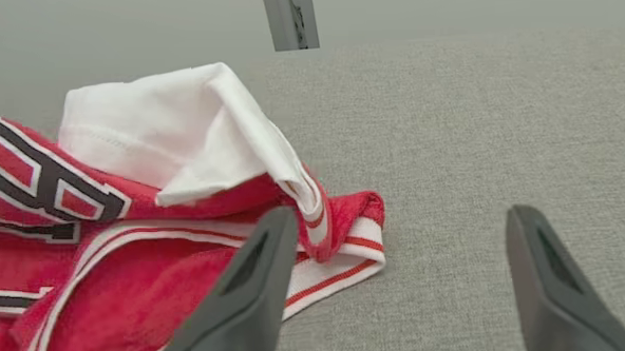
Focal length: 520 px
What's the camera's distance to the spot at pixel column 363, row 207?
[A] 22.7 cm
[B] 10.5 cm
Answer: A
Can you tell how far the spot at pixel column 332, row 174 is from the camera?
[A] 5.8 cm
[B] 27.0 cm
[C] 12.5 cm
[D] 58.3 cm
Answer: B
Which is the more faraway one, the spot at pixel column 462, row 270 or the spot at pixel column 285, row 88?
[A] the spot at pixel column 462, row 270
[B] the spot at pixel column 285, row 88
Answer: B
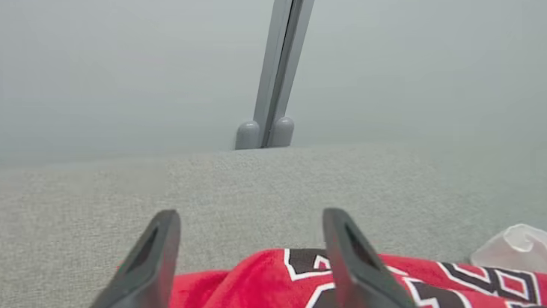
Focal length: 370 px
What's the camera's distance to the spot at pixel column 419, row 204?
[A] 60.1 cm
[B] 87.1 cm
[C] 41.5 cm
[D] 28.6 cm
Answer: D
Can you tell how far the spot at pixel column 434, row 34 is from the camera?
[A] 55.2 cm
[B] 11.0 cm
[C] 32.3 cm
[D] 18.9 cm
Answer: A
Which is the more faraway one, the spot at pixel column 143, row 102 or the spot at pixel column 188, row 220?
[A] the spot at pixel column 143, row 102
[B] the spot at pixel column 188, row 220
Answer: A
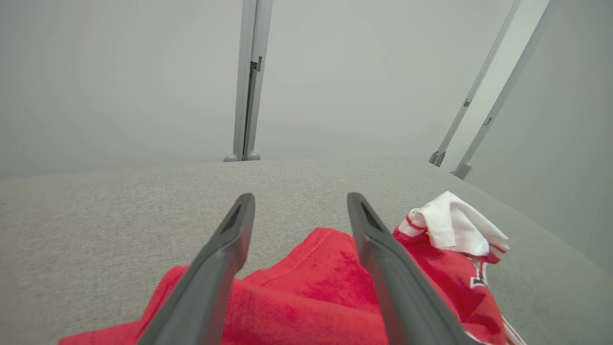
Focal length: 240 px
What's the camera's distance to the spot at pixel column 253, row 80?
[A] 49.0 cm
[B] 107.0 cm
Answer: A
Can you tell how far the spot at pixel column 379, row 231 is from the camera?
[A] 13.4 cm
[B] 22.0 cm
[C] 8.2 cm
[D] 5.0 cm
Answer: C
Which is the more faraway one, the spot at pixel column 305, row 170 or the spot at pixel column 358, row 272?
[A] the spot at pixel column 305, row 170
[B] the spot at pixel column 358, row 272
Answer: A
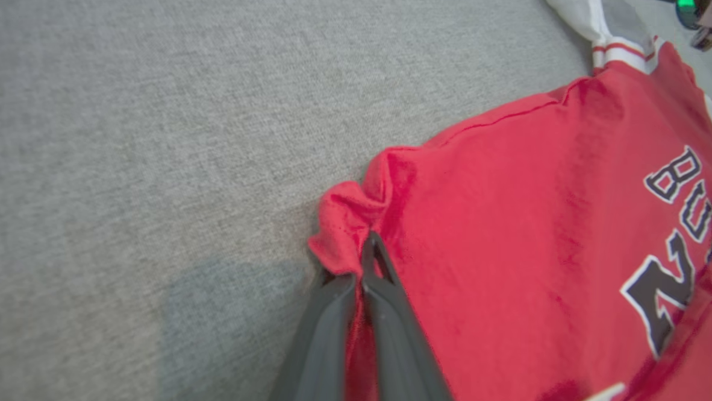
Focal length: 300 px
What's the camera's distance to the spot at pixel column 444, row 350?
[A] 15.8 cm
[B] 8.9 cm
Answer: B
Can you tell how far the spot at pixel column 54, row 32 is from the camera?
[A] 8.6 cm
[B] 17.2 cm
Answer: A
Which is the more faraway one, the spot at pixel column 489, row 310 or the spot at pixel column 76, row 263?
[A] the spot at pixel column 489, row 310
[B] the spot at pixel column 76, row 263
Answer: A
